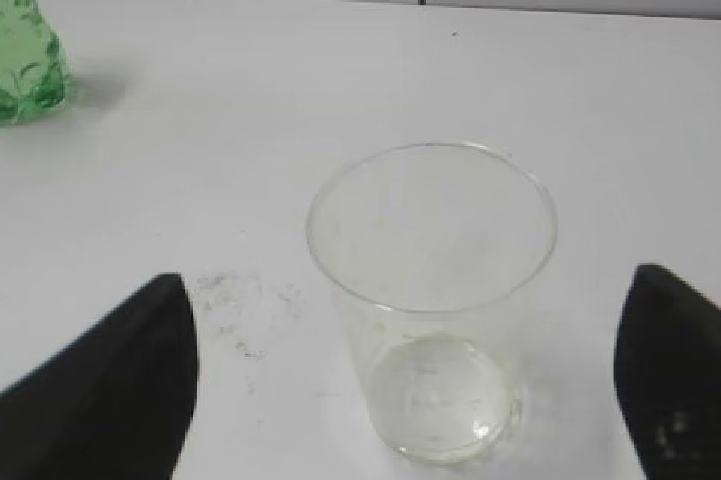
Operator: Relative to the hand, does the bottle at (0, 48) fall on the left or right? Reply in plain English.
Robot: Looks like left.
Operator: The bottle at (0, 48): how far in front of the fingers, along the direction the hand points? Reply in plain English.
Robot: About 285 mm, forward only.
